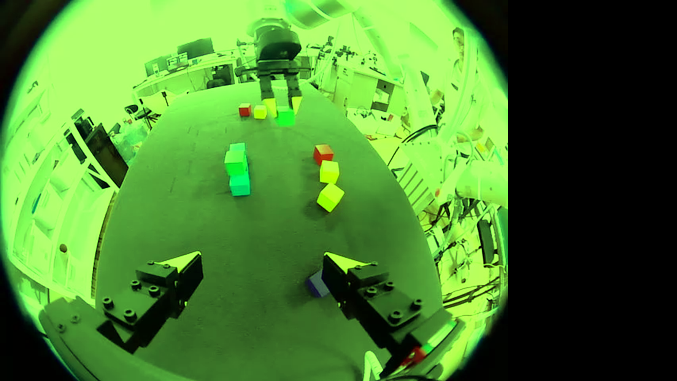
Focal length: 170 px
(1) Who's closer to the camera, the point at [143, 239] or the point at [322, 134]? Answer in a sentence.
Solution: That would be the point at [143, 239].
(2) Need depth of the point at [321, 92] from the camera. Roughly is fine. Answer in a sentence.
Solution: The point at [321, 92] sits about 229 cm away.
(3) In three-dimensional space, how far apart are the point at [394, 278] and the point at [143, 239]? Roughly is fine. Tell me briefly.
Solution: Close to 44 cm.
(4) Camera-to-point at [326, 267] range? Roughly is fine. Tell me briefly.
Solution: Roughly 10 cm.
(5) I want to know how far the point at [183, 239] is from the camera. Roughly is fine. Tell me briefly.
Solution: Roughly 24 cm.
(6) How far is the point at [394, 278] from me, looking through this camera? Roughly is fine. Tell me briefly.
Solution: Approximately 18 cm.
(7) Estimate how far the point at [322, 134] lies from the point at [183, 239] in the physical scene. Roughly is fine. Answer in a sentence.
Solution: I get 40 cm.
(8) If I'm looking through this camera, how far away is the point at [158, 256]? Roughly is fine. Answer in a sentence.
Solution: I'd estimate 22 cm.
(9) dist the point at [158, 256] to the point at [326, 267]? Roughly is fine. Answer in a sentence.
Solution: They're about 26 cm apart.
